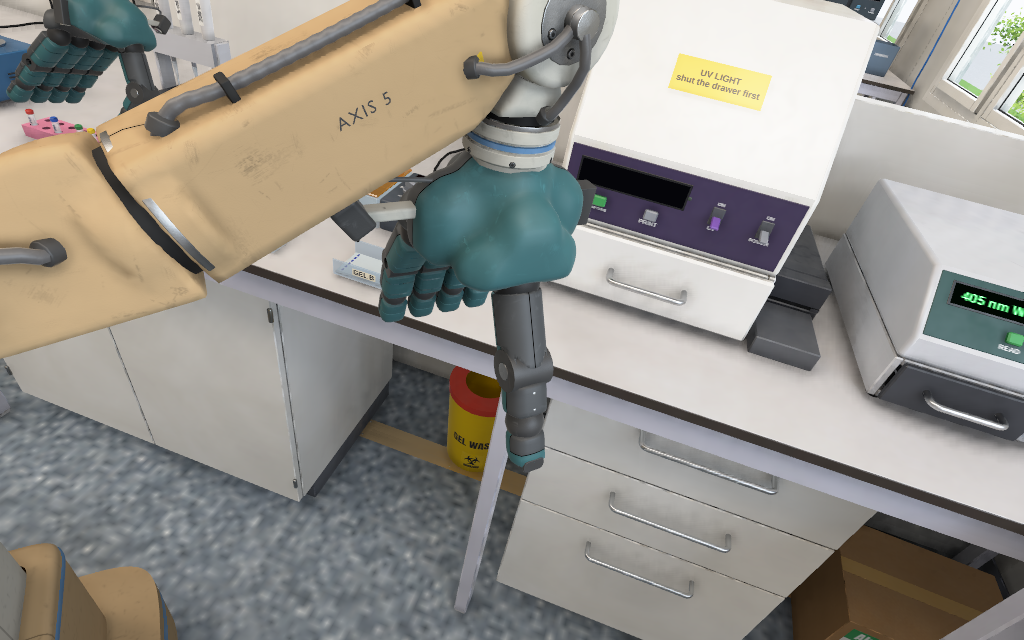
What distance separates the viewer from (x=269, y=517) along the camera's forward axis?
1.46 metres

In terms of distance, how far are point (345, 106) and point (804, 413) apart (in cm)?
77.5

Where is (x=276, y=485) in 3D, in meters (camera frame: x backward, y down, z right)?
(-1.403, 0.432, -0.615)

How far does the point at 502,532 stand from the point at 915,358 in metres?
1.12

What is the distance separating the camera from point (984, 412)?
0.78 metres

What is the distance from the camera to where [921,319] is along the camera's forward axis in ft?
2.50

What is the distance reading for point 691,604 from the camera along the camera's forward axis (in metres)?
1.15

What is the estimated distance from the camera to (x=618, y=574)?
116.7 centimetres

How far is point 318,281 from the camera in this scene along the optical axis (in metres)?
0.84

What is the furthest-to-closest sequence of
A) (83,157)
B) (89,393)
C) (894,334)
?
1. (89,393)
2. (894,334)
3. (83,157)

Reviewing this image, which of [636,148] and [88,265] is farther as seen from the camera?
[636,148]

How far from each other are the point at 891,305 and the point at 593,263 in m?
0.47

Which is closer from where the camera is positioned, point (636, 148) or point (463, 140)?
point (463, 140)

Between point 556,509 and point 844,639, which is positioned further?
point 844,639

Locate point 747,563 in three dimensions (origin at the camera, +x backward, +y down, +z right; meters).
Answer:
(-1.019, 0.462, 0.447)

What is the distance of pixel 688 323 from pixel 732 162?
0.863ft

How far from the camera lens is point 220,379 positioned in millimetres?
1202

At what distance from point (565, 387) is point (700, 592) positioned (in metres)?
0.64

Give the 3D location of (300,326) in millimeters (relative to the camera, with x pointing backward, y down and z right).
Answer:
(-1137, 14, -448)

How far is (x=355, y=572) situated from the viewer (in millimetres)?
1384

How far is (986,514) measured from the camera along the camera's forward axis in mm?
697

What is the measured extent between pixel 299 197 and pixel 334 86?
0.05 meters

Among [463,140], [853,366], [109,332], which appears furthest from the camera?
[109,332]
